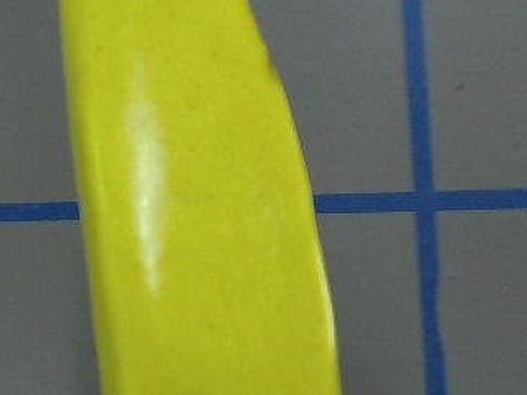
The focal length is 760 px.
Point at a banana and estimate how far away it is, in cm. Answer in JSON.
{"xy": [210, 293], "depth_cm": 11.9}
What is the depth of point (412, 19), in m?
0.387
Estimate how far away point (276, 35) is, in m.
0.396
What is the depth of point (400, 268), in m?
0.385
